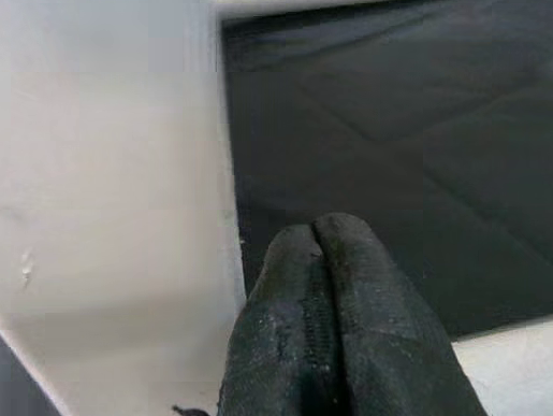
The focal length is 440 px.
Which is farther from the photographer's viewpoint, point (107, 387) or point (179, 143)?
point (107, 387)

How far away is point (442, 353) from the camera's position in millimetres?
58

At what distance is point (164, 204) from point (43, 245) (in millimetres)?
21

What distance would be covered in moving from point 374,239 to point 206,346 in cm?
4.1

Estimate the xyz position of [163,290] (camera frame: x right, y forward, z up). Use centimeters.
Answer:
(-2.1, 8.1, -1.5)

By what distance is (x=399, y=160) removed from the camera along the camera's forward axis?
297mm

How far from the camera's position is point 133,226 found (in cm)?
7.2

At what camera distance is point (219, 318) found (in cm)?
8.7

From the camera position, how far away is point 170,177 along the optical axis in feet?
0.224

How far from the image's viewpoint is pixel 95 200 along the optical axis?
6.9cm

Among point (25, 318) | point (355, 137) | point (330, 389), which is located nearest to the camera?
point (330, 389)

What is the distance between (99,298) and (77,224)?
17 mm

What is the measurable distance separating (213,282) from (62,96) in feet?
0.131

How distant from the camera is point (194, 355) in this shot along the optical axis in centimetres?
9.3

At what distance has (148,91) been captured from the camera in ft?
0.203

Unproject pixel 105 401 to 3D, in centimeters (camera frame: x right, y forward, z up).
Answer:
(-3.7, 9.8, -4.2)

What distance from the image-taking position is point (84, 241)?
2.85 inches

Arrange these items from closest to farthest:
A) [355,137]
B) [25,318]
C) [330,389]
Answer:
[330,389] → [25,318] → [355,137]

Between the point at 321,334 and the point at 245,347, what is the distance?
0.036ft

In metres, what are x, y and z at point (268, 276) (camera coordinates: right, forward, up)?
(-0.001, 0.072, -0.011)

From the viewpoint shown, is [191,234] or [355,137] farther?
[355,137]

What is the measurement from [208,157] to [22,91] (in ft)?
0.088
